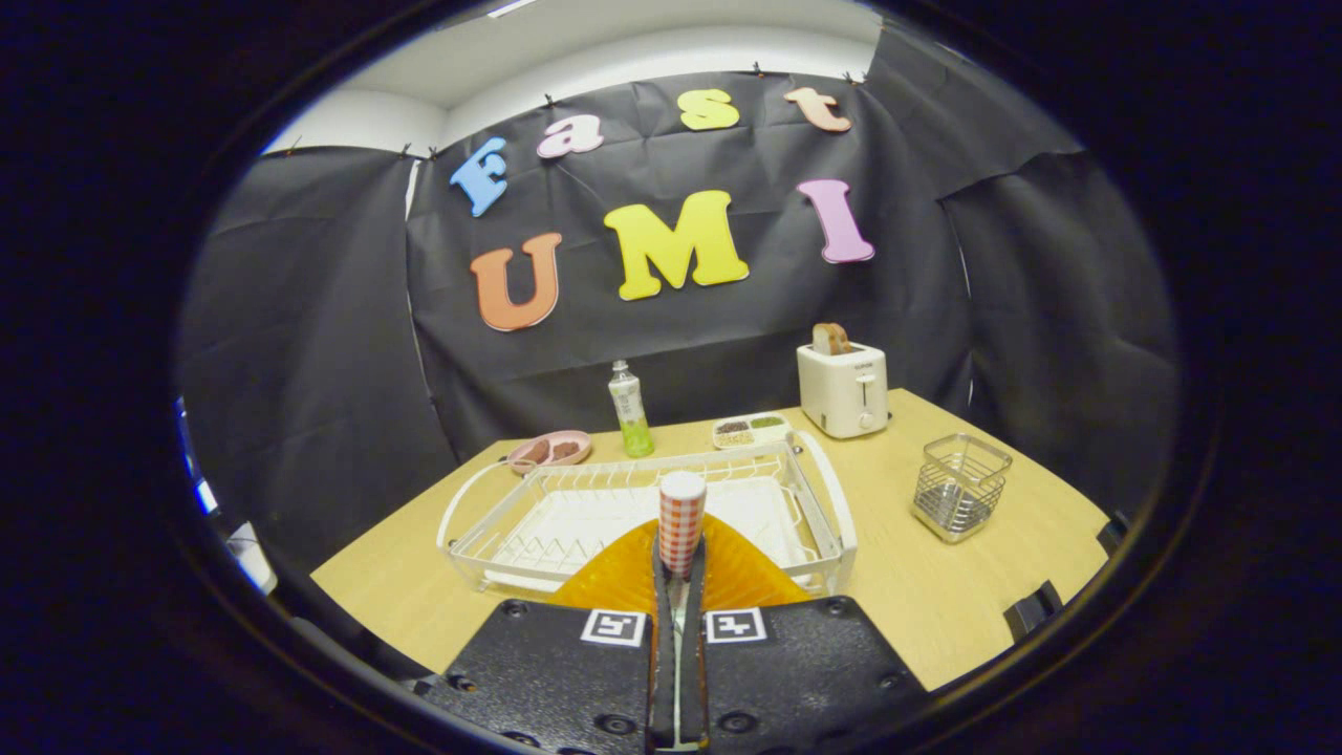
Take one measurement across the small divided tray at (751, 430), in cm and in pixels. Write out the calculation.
True span ≈ 16.8 cm
Opposite edges: (712, 435), (789, 426)
Span in pixels = sqrt((789 - 712)^2 + (435 - 426)^2) = 78 px
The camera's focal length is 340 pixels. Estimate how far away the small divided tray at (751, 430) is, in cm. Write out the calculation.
Distance = focal length * true span / span in pixels = 340 * 16.8 / 78 = 73.2 cm
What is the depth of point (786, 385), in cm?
90.4
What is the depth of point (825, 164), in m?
0.750
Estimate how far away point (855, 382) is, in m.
0.541
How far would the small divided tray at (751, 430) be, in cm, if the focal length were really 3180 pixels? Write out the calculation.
Distance = focal length * true span / span in pixels = 3180 * 16.8 / 78 = 684.9 cm
